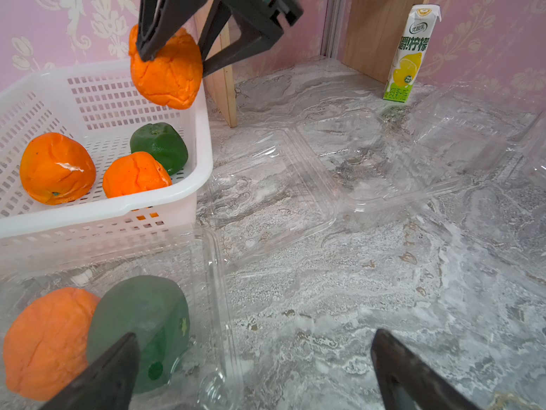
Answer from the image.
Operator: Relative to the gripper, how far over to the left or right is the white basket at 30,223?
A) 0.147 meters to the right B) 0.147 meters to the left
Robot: B
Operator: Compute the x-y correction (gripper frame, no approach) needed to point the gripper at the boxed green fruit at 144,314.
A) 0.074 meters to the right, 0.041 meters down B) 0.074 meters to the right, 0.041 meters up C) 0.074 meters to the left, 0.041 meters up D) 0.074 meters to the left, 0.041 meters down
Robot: D
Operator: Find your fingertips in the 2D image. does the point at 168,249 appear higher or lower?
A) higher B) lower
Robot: A
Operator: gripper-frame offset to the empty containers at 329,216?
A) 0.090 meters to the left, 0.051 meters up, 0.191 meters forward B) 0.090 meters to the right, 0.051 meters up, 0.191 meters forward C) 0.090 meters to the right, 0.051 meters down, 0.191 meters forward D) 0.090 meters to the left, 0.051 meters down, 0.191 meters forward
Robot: C
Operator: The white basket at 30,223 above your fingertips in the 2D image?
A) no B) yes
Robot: B
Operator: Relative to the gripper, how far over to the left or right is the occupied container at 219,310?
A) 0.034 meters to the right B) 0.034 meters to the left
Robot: B
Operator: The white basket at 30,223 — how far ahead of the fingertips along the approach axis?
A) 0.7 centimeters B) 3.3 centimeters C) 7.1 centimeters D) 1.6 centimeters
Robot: C
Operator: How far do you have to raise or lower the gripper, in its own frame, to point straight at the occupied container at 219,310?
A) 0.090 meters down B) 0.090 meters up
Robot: A
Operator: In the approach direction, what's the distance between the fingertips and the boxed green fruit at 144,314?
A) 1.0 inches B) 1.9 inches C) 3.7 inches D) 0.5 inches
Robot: B
